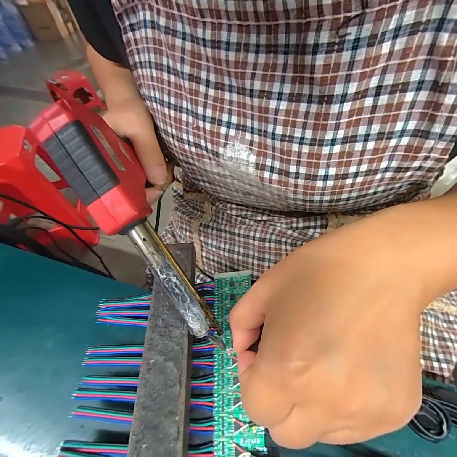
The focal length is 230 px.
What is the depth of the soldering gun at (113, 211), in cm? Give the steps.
Edge pixels: (48, 81), (221, 348)
True span ≈ 20.9 cm
Span in the image = √((221 - 48)² + (348 - 81)²) = 318 px
Distance = focal length × true span / span in the image = 230 × 20.9 / 318 = 15.1 cm
